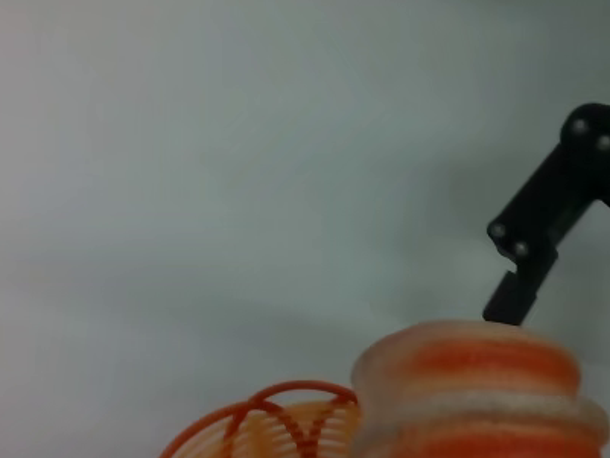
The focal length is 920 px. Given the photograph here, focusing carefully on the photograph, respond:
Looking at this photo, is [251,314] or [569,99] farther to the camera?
[569,99]

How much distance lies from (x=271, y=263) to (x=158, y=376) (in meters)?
0.071

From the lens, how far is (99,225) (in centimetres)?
40.6

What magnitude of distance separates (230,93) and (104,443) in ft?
0.643

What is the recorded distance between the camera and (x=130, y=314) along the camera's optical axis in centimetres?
37.6

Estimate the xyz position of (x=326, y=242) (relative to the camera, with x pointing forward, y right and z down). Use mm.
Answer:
(403, 9, 6)

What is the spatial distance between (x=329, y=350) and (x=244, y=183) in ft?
0.322

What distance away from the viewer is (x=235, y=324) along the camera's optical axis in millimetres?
374

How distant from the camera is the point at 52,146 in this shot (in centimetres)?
43.7

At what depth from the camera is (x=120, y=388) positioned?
354 millimetres

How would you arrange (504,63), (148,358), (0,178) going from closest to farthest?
(148,358)
(0,178)
(504,63)

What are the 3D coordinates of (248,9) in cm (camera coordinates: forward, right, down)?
(50.7, -3.0, -11.8)

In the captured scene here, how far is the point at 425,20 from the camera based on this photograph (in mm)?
504

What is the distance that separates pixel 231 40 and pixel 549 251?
0.821 feet

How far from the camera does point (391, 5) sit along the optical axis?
1.680ft

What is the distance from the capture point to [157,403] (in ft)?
1.147

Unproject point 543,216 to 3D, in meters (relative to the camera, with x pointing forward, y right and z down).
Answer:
(0.290, 0.074, -0.004)

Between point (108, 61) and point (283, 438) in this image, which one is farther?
point (108, 61)

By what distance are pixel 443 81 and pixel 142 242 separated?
17.7 cm

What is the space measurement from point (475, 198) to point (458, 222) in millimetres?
17

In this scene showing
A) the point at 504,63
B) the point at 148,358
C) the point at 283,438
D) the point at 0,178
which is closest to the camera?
the point at 283,438

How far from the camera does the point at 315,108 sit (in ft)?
1.501
